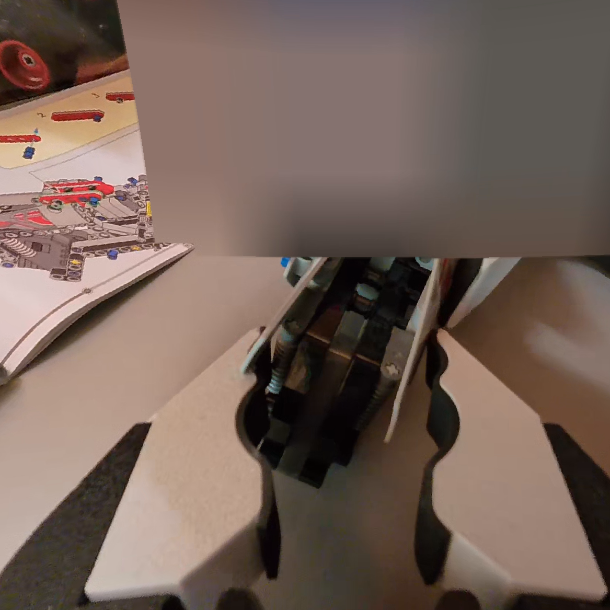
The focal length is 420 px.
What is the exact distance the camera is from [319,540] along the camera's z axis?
143 mm

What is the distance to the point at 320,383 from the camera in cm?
12.5

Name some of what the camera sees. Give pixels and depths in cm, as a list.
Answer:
- model [326,391]: 12.4 cm

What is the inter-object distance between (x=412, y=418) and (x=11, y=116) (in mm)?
259

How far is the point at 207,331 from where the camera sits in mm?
195

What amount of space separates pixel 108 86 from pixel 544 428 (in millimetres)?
312

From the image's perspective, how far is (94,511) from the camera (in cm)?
7.2

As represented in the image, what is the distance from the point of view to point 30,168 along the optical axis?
235 millimetres

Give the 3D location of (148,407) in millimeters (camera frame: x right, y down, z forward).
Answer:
(-60, 42, 166)

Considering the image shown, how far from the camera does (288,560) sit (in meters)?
0.138

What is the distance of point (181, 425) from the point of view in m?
0.093

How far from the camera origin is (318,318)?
0.130 meters

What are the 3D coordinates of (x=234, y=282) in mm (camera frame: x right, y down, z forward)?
(-33, -8, 217)

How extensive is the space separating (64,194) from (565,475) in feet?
0.787
